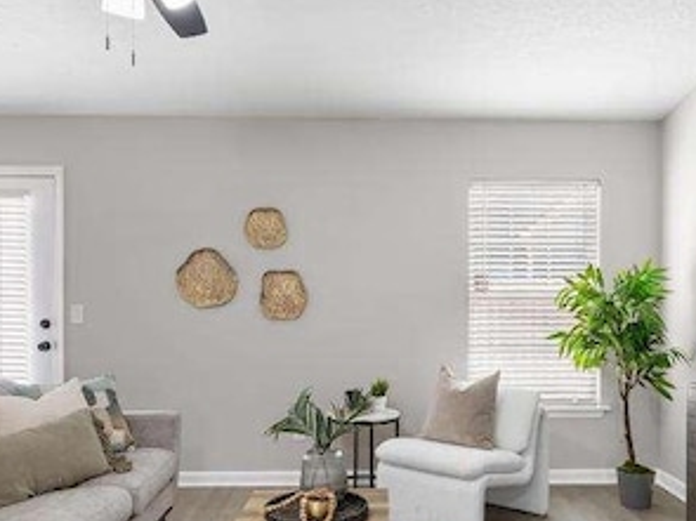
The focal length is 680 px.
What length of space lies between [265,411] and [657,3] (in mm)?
3471

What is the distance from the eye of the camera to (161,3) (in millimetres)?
2373

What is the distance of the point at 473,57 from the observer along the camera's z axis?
402 cm

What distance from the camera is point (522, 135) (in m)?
4.80

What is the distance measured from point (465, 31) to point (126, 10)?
1.98 m

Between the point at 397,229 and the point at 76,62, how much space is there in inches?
88.8

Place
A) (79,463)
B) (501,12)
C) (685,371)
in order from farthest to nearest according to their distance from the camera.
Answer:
1. (685,371)
2. (501,12)
3. (79,463)

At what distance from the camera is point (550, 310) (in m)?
4.76

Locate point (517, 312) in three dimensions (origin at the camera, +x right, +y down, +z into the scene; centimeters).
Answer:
(123, 38, 477)

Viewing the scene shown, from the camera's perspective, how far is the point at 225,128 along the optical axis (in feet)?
16.1

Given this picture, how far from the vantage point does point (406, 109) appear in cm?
468

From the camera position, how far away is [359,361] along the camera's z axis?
4764mm

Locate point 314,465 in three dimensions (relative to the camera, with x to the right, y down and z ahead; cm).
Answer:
(-13, 84, 276)

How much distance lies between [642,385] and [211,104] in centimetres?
348

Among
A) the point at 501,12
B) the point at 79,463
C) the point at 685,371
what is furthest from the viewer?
the point at 685,371

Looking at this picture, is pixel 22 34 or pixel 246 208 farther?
pixel 246 208

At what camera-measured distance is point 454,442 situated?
386 cm

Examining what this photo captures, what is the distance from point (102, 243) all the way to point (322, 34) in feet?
7.18

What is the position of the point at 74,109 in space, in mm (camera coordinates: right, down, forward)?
(-1838, -1013, 4856)

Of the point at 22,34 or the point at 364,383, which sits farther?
the point at 364,383

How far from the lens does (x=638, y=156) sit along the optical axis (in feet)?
15.6

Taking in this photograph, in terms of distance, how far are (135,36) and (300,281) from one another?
1.84m

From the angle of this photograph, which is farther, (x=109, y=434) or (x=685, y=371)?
(x=685, y=371)
